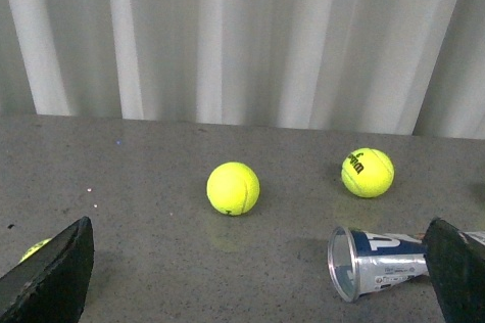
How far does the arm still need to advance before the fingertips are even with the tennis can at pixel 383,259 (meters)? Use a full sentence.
The approach depth from the fingertips to the tennis can at pixel 383,259 is about 0.205 m.
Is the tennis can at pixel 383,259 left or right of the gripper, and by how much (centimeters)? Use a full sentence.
I need to move sideways to line up with the tennis can at pixel 383,259, and the move is 14.8 cm right.
